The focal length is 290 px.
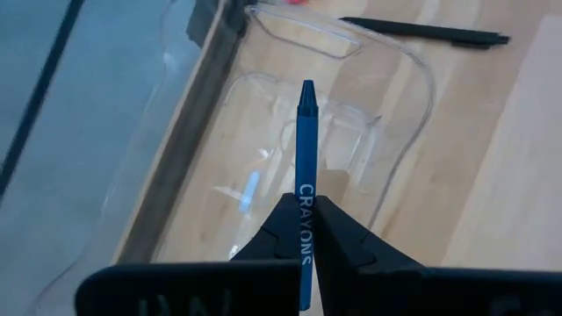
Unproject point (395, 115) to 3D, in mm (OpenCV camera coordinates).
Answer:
(98, -40, 249)

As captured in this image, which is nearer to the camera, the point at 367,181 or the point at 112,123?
the point at 367,181

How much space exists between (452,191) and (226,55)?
238 mm

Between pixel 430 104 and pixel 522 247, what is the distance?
0.135 meters

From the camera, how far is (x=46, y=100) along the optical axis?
1.313 m

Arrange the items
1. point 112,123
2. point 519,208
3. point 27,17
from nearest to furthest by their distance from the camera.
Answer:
point 519,208 < point 112,123 < point 27,17

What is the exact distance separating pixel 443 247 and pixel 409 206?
0.042m

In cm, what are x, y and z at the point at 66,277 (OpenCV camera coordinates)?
(-21.6, 11.7, 28.0)

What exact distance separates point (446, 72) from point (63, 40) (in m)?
1.666

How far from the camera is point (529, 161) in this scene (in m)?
0.229

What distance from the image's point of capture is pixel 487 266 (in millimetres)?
227

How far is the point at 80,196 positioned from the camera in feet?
4.079

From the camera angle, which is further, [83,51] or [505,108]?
[83,51]

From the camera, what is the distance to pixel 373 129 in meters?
0.251

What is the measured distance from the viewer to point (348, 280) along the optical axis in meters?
0.061

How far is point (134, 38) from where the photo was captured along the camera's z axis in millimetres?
1242

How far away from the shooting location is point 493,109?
0.777ft

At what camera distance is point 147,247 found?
267 millimetres

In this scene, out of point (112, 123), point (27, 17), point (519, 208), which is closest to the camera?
point (519, 208)

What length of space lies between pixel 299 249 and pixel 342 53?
0.772 feet

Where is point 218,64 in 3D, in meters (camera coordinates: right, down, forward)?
(-0.063, -0.092, 0.273)

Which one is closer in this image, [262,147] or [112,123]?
[262,147]

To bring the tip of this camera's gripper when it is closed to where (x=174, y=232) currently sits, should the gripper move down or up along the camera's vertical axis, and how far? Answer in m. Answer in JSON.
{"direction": "down", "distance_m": 0.050}

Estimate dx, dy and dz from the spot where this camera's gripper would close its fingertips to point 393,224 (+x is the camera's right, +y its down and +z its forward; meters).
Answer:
(0.084, 0.035, 0.132)

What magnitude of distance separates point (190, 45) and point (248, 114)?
0.085m

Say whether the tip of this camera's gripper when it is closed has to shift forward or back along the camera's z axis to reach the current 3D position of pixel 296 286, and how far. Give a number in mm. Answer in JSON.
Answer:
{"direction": "back", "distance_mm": 73}

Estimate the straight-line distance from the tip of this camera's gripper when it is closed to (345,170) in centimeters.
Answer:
14.9
